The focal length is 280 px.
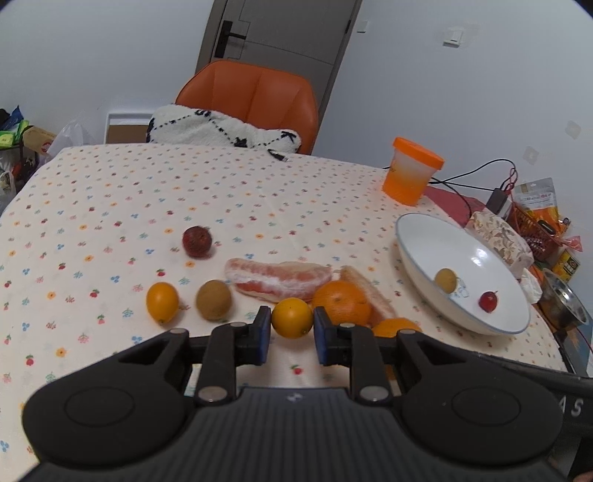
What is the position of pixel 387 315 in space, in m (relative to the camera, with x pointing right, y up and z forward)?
(0.067, -0.048, 0.187)

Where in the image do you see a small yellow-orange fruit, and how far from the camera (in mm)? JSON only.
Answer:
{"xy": [291, 317], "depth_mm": 147}

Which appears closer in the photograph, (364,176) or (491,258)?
(491,258)

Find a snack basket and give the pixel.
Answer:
(533, 225)

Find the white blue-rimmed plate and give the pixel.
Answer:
[416, 256]

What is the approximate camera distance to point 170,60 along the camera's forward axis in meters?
1.141

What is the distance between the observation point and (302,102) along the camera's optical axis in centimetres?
80.1

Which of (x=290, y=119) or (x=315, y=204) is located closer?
(x=315, y=204)

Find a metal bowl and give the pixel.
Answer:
(563, 300)

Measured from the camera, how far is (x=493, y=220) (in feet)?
1.345

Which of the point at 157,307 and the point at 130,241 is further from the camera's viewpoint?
the point at 130,241

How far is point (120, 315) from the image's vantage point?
154mm

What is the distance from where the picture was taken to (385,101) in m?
1.219

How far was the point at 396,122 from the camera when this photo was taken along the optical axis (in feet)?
3.858

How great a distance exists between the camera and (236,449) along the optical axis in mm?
42

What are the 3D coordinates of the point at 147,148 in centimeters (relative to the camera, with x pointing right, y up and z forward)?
(-23.4, 15.9, 37.7)

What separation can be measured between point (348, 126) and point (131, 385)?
166.5 centimetres

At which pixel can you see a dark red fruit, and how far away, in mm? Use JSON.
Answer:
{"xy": [197, 241], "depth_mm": 211}

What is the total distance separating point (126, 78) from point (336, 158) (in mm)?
1337

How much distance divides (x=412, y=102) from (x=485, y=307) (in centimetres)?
114.7

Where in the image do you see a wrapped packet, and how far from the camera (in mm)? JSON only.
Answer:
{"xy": [499, 237], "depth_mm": 389}

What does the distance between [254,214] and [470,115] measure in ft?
3.323

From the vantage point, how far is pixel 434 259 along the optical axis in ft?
1.053
